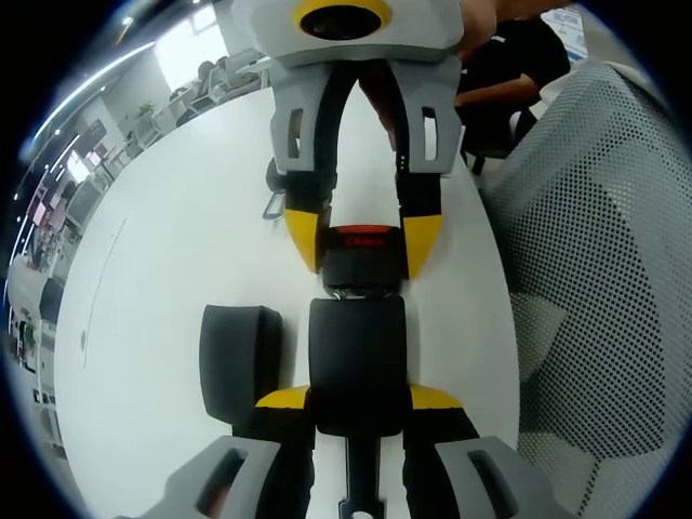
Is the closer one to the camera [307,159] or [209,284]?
[307,159]

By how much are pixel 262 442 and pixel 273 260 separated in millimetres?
135

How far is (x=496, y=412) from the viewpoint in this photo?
4.19 inches

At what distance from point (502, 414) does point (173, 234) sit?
345 mm

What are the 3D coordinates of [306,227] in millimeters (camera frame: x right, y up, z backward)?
(-29, 28, -131)

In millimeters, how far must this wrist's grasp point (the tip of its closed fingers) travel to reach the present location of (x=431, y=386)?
44

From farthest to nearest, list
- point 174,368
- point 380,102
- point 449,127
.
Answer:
1. point 174,368
2. point 380,102
3. point 449,127

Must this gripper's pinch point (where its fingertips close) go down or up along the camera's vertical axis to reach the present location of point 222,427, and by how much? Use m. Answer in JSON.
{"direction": "down", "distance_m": 0.050}

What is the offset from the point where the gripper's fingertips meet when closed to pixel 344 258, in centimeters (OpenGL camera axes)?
(-1.0, 6.8, -2.1)

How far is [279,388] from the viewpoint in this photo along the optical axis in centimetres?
12.7

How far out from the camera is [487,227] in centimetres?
16.5

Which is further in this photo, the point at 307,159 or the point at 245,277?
the point at 245,277

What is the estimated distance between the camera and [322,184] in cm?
12.0

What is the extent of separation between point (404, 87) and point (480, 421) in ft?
0.619

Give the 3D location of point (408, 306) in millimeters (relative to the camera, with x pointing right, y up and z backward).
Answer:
(34, -21, -144)

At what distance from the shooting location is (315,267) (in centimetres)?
15.1

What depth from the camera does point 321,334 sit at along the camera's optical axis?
0.357ft

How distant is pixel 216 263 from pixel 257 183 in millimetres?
96

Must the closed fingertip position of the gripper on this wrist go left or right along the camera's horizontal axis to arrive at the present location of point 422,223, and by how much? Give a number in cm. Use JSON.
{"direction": "right", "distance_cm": 3.3}

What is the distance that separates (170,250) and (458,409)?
0.280 meters

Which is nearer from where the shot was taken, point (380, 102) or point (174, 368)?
point (380, 102)

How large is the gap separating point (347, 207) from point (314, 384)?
0.451 ft

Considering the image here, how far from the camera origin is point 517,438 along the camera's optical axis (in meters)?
0.095

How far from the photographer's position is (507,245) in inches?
6.81

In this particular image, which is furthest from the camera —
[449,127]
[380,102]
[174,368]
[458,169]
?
[458,169]

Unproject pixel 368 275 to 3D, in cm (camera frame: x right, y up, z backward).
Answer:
(0.8, 0.0, -13.2)

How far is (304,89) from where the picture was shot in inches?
3.40
